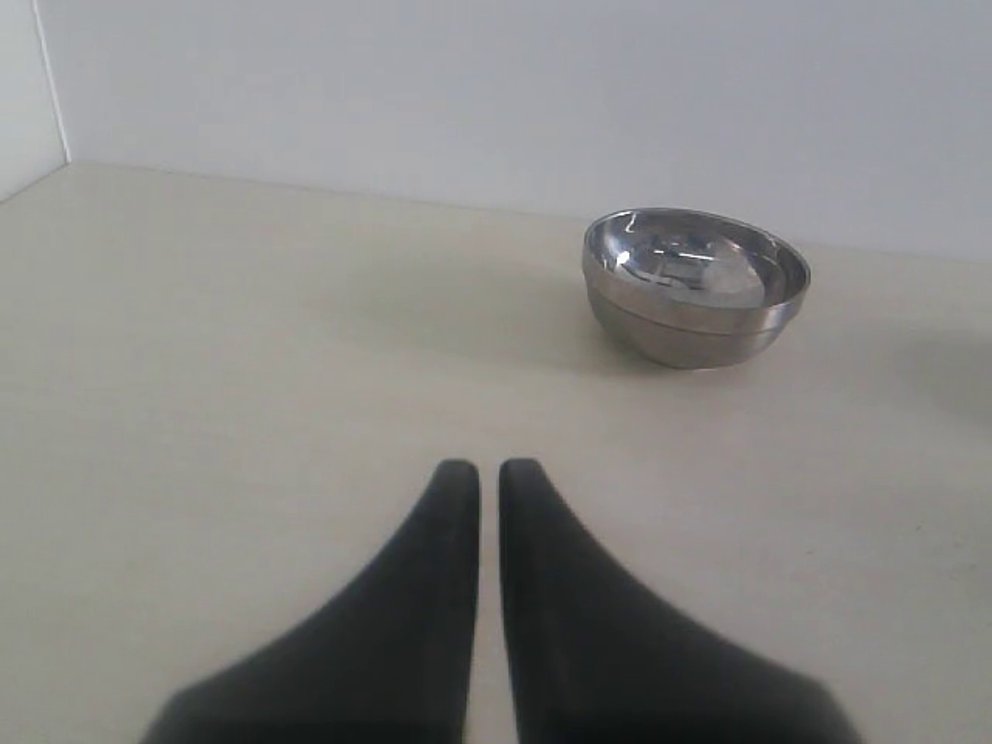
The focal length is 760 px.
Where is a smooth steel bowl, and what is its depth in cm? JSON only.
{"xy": [698, 287], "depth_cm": 50.5}
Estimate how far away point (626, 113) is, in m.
0.62
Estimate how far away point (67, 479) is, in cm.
36.4
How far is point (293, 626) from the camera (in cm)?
30.2
